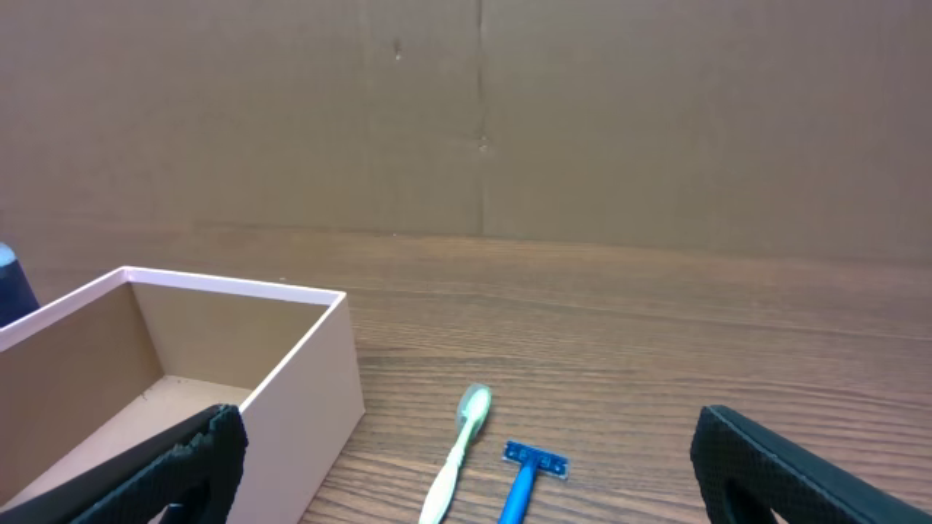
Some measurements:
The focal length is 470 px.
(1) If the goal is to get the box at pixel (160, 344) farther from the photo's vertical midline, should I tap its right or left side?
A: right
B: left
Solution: A: right
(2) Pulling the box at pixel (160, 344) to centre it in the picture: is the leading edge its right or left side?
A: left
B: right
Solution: B: right
